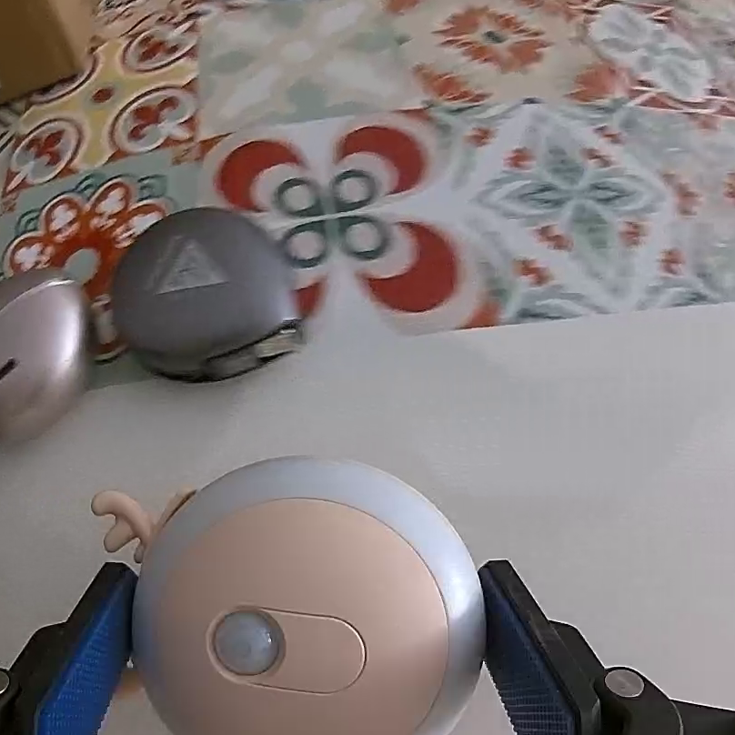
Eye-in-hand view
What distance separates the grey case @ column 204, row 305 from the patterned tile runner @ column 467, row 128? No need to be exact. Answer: About 5 inches.
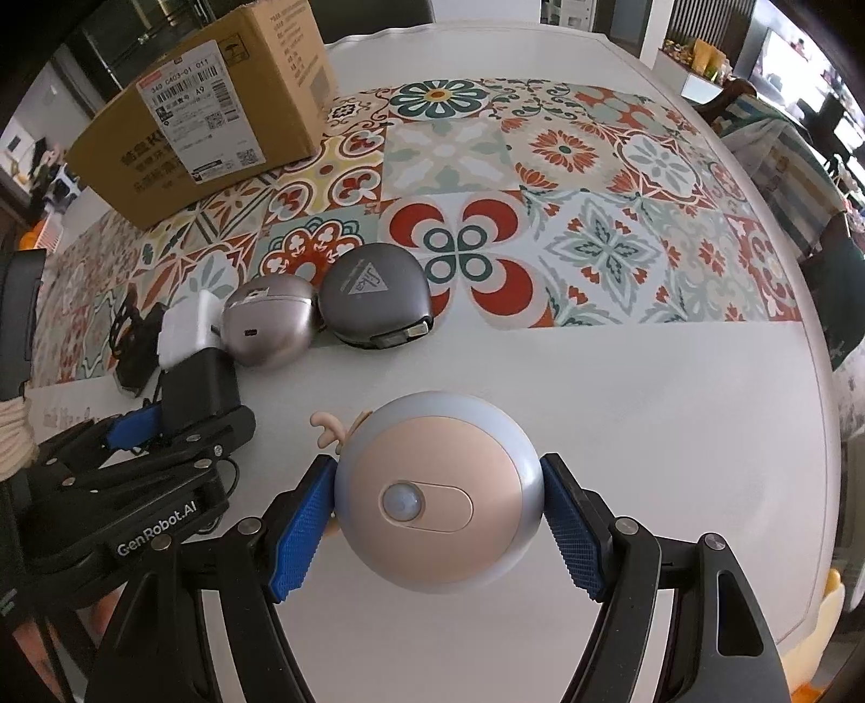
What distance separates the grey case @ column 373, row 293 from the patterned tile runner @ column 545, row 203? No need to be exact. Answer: About 5 inches.
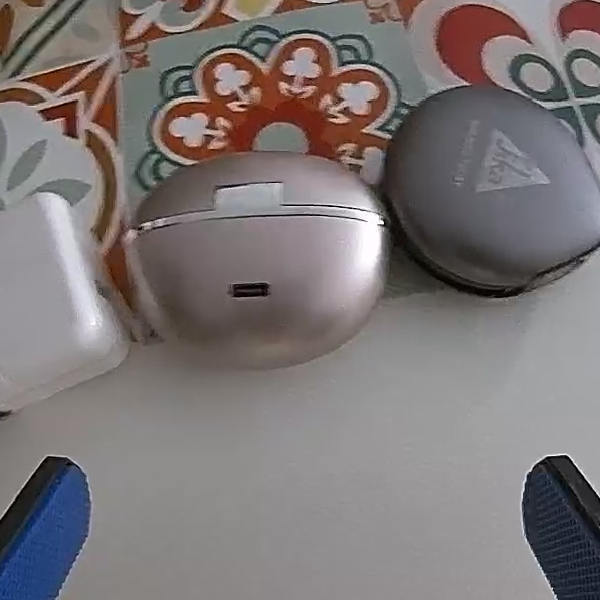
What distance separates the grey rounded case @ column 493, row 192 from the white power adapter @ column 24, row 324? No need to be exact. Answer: About 4 inches.
